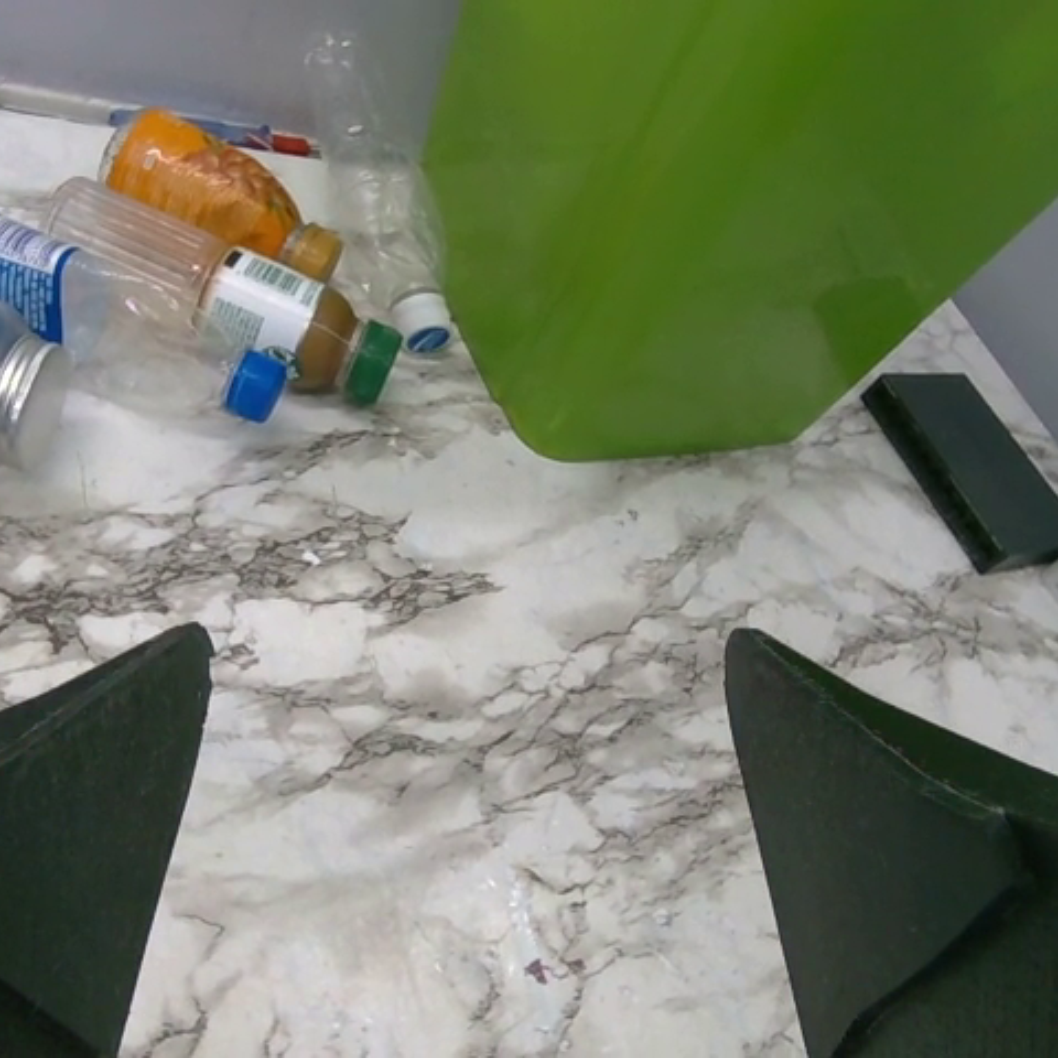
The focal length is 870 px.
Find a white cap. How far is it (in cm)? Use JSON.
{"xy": [422, 318], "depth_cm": 47.2}
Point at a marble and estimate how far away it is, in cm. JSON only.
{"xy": [466, 838], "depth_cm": 34.6}
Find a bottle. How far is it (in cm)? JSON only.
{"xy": [162, 159], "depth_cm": 42.0}
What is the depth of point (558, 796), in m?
0.372
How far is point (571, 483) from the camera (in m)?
0.480
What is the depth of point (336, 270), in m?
0.499
